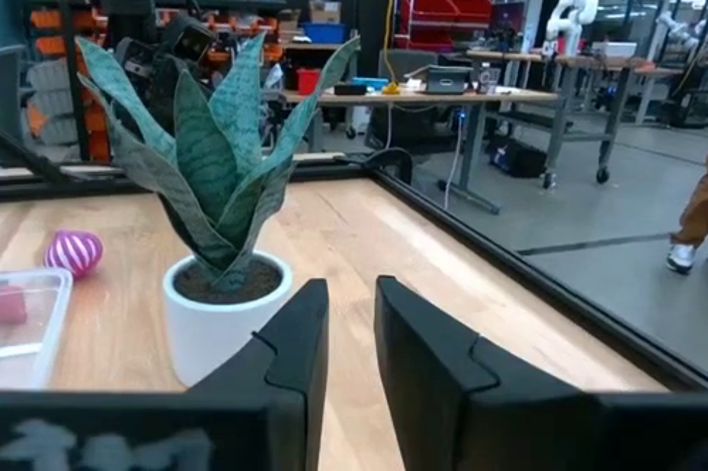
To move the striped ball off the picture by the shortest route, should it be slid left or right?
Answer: Left.
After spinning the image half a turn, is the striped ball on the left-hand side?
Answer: No.
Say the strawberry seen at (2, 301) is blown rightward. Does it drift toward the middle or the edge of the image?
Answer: The middle.
